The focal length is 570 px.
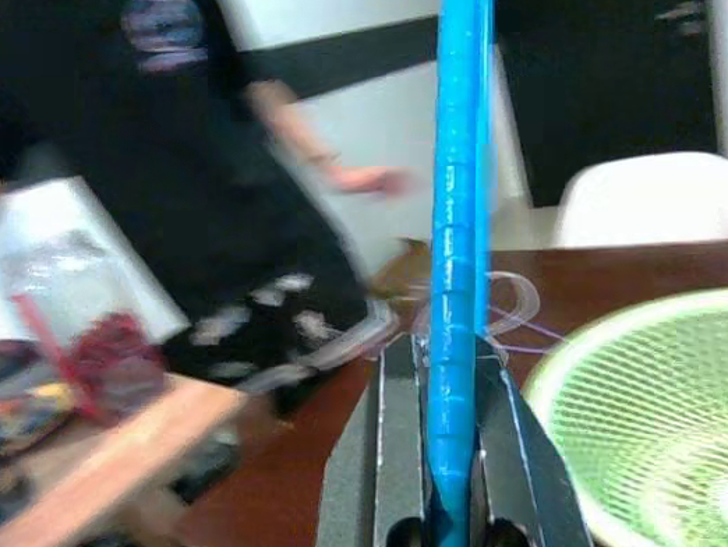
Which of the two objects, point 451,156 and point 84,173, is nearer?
point 451,156

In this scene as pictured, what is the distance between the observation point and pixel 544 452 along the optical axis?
3.02 inches

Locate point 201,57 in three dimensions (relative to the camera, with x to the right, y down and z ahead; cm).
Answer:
(-25.6, -34.0, 92.0)

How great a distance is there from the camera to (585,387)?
0.417 meters

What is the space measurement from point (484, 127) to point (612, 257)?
0.816 m

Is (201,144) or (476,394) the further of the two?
(201,144)

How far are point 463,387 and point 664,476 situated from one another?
39.1 cm

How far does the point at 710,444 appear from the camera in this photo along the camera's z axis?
39.4cm

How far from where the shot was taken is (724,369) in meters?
0.397

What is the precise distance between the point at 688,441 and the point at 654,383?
46 millimetres

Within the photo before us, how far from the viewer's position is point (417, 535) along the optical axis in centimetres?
6.7

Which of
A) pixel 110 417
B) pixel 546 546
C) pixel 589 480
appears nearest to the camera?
pixel 546 546

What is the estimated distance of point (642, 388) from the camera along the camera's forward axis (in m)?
0.418

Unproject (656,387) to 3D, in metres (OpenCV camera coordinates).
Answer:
(0.217, 0.085, 0.417)

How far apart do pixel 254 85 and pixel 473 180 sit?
1003mm

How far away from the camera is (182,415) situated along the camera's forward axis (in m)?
0.745

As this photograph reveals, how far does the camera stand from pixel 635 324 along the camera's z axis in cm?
42.0

